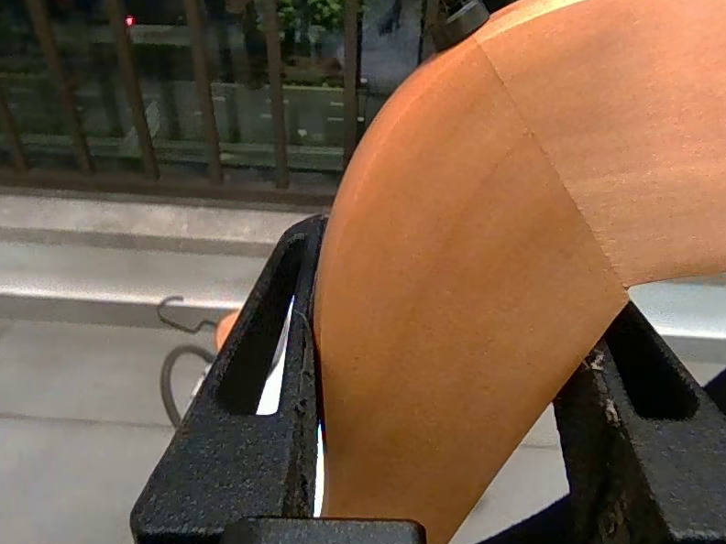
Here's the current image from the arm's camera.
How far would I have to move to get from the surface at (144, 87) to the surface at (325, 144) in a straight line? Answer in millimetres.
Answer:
It's about 336 millimeters.
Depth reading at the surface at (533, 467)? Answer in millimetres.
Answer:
Its depth is about 1106 millimeters.
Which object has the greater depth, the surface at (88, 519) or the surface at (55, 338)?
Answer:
The farther one is the surface at (55, 338).
